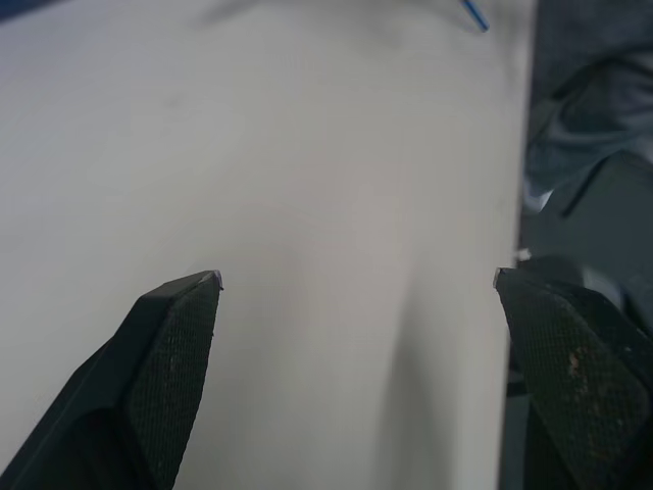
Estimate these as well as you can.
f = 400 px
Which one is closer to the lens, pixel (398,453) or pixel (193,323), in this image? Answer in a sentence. Of pixel (398,453) and pixel (193,323), the one in front from the camera's view is pixel (193,323).
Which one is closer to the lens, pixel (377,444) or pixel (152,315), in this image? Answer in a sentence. Of pixel (377,444) and pixel (152,315), the one in front from the camera's view is pixel (152,315).
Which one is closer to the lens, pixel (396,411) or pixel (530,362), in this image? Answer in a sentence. Of pixel (396,411) and pixel (530,362), the one in front from the camera's view is pixel (530,362).
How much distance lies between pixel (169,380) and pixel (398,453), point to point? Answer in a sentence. The distance from pixel (169,380) to pixel (398,453) is 7.3 cm.
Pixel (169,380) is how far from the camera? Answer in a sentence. The depth of pixel (169,380) is 6.9 cm.
